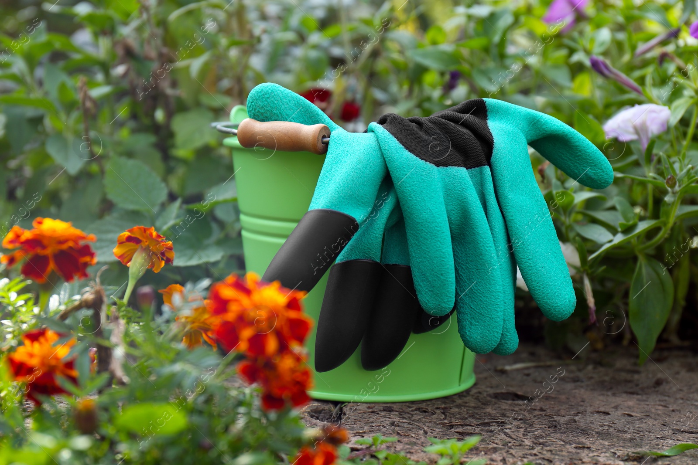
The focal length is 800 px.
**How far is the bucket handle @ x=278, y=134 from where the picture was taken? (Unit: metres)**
0.483m

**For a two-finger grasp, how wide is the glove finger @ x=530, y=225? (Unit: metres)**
0.028m

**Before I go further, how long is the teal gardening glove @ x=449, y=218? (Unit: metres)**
0.222m

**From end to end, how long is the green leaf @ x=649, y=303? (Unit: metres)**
0.077m

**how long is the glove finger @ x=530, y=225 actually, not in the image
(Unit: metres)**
0.128m

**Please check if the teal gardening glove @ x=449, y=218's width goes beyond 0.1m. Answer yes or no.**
yes

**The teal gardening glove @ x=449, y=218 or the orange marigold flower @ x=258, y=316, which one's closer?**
the orange marigold flower

